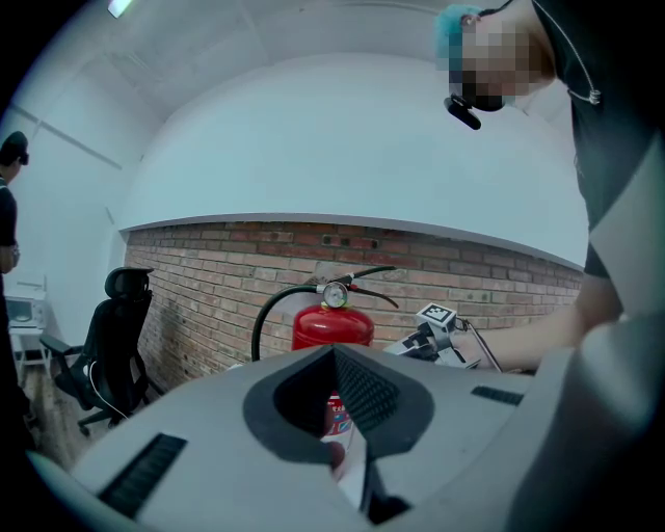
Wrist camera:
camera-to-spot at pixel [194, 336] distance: 693 millimeters
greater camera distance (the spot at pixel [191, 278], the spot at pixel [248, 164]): the spot at pixel [191, 278]
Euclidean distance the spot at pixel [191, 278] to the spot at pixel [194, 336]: 334 millimeters
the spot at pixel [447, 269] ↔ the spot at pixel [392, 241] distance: 268 millimeters
